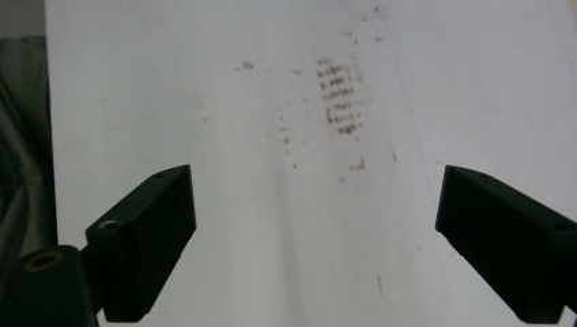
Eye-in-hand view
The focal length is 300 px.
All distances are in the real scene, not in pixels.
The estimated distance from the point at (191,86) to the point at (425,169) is 215 mm.
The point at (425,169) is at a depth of 259 mm.
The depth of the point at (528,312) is 68 mm.
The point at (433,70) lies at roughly 278 mm from the camera.
